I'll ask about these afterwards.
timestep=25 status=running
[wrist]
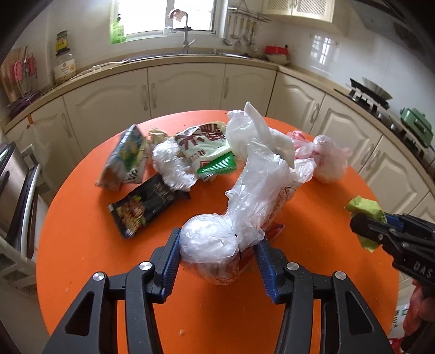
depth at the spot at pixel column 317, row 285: 6.1 cm.
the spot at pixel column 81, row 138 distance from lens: 64.5 cm.
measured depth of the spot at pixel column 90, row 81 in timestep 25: 49.4 cm.
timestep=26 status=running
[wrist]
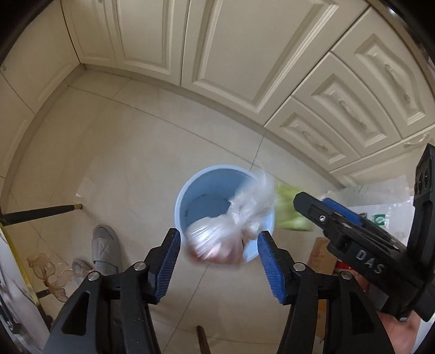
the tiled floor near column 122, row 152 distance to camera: 62.5 cm.
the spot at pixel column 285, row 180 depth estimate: 78.6 cm.
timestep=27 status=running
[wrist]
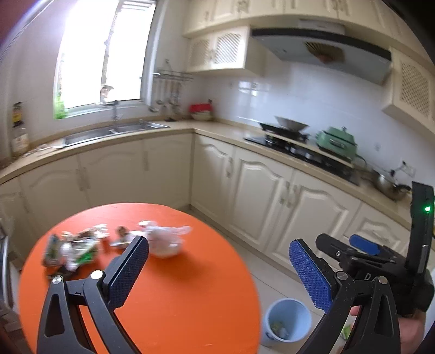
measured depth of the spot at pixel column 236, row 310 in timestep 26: 58.7 cm.
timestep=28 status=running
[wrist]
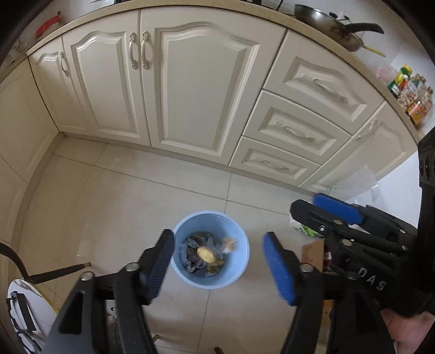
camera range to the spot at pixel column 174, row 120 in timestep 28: 65.9 cm.
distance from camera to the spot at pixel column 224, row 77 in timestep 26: 53.7 cm.
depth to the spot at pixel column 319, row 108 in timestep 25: 88.7 cm.
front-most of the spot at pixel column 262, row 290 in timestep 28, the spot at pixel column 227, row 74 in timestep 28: The spot at pixel column 227, row 74 in timestep 28.
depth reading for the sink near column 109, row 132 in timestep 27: 97.6 cm.
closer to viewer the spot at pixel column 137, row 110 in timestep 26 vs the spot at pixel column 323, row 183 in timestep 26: The spot at pixel column 137, row 110 in timestep 26.
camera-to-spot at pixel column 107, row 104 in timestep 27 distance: 110.4 cm.
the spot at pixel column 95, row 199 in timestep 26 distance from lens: 57.3 cm.
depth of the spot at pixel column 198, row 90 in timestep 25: 82.8 cm.
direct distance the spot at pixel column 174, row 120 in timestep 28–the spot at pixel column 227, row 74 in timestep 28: 29.9 cm.
